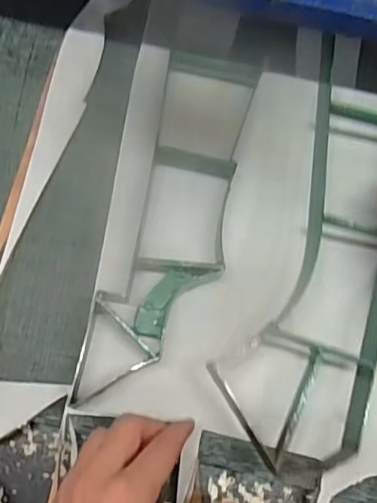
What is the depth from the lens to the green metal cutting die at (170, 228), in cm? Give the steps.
Opposite edges: (188, 53), (77, 407)
Actual size parallel to the image plane ~ 30.7 cm
Size in pixels = sqrt((188 - 77)**2 + (407 - 53)**2) = 371 px
Focal length ~ 540 px
Distance from the camera = focal length * actual size / size in pixels = 540 * 30.7 / 371 = 44.7 cm
